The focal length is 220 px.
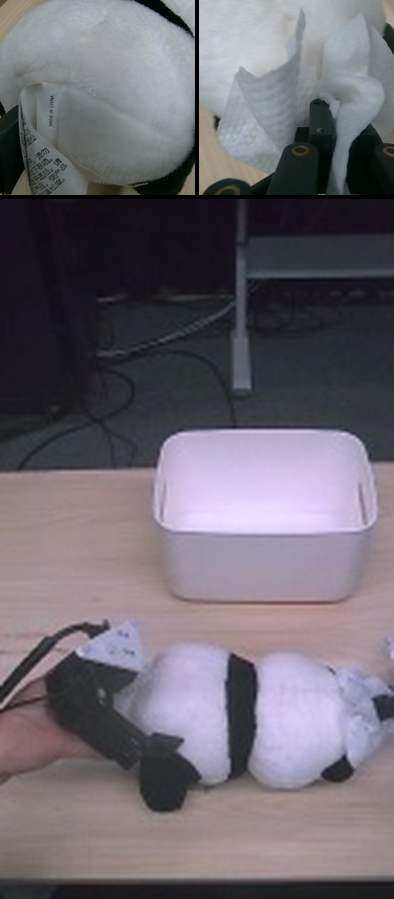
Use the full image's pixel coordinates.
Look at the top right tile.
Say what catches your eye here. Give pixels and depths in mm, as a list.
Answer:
- white tissue (339, 103): 94 mm

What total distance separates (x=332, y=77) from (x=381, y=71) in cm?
2.1

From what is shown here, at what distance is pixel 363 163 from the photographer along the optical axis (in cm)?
7.7

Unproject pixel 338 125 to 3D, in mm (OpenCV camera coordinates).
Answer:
(17, 11, 85)

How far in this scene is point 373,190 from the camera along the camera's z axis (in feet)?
0.23

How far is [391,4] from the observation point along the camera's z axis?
198mm

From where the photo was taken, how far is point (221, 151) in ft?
0.64

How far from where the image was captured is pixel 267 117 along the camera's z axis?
0.10 m

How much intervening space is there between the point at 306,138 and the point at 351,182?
0.079 feet

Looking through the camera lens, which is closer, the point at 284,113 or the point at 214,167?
the point at 284,113

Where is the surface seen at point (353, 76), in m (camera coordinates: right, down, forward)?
(0.024, -0.009, 0.089)

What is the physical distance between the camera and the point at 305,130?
94mm

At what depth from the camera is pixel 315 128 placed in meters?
0.08

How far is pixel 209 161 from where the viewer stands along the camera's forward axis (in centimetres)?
19.6

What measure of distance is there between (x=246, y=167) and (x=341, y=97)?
125 millimetres

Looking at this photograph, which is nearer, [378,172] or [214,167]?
[378,172]

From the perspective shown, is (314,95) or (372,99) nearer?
(372,99)

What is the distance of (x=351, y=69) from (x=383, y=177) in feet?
0.15
